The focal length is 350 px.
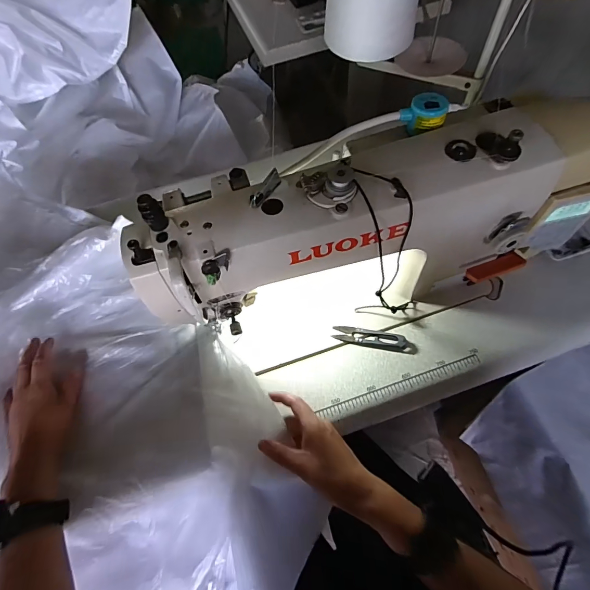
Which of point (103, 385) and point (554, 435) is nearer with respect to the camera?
point (103, 385)

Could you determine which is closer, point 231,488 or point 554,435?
point 231,488

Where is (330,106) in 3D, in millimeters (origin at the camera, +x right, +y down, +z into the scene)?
(176, -943, 1747)

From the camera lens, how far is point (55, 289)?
525 millimetres

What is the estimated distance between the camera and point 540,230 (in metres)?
0.43

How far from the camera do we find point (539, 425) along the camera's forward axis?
2.079 ft

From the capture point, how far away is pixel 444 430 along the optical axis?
1101 mm

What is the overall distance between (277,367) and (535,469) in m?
0.56

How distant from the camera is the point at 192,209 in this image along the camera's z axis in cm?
34.4

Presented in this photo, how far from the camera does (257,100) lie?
1.38m

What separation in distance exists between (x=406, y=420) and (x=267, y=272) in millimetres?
1035

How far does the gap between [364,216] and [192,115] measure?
115.8cm

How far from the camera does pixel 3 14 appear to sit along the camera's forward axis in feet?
2.57

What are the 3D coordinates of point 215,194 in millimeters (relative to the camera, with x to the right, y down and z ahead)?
(-82, -103, 358)

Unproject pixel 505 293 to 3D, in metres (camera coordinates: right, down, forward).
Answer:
(0.317, -0.002, 0.525)

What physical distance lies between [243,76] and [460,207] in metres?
1.31

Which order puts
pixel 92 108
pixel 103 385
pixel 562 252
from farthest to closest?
pixel 92 108, pixel 562 252, pixel 103 385

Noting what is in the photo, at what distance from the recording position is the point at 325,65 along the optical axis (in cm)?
159.1

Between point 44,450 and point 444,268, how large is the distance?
54.7 centimetres

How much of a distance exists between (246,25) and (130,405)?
1.06m

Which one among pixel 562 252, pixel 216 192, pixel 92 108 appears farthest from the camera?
pixel 92 108

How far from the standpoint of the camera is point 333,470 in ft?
1.21

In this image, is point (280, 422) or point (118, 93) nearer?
point (280, 422)
